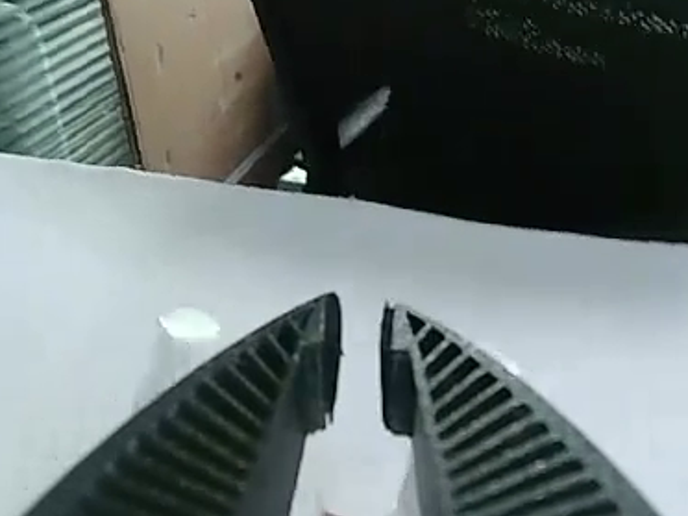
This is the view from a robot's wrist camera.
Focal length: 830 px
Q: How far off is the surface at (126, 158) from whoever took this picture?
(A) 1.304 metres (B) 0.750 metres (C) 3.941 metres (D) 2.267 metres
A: (A)
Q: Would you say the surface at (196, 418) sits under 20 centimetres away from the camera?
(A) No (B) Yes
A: (B)
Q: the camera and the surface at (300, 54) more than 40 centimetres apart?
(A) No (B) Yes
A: (B)
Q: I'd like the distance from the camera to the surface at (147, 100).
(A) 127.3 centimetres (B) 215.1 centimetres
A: (A)
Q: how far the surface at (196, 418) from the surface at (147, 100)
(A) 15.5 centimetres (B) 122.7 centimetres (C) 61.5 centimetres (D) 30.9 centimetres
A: (B)
